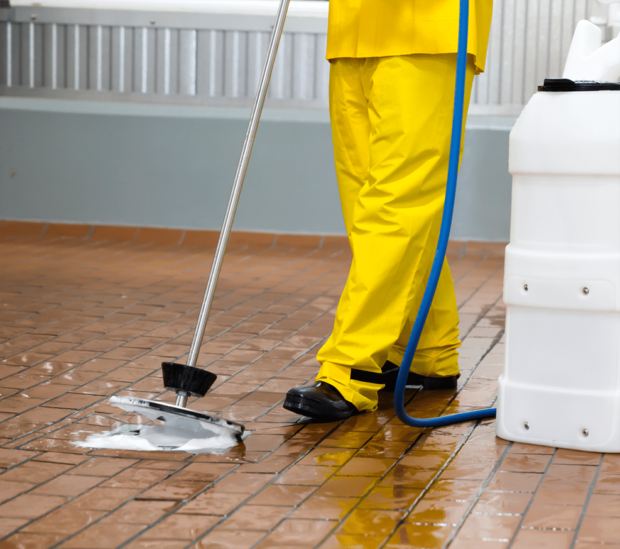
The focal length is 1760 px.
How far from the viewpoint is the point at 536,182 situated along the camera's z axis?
3.70 meters

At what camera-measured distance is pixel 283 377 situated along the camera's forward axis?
4869 millimetres

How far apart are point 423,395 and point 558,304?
0.96m

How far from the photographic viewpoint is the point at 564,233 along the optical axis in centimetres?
367

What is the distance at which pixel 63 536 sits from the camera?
2.81 metres

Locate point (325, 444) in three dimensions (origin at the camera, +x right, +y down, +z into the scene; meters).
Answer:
(0.03, 0.36, 3.77)

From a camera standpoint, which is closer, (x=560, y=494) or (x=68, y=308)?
(x=560, y=494)

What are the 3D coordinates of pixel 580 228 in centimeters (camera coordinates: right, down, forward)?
(56, -9, 364)

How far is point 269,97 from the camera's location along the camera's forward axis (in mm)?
9832

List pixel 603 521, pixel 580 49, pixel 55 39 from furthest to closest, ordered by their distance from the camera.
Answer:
1. pixel 55 39
2. pixel 580 49
3. pixel 603 521

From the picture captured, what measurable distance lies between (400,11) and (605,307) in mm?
926

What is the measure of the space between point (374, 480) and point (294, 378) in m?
1.54

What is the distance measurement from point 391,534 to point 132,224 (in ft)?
24.3

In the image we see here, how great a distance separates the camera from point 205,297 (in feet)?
13.1

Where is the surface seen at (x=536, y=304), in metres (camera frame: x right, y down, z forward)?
(0.48, 0.06, 3.74)

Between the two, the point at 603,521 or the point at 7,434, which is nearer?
the point at 603,521

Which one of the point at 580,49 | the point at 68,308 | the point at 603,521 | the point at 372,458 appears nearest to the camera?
the point at 603,521

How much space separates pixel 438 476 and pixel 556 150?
0.73m

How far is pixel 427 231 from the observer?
4.13 meters

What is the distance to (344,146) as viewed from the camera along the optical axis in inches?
174

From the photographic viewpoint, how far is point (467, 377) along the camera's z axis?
16.2 feet

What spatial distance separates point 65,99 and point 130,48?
55 cm

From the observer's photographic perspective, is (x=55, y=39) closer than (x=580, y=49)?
No
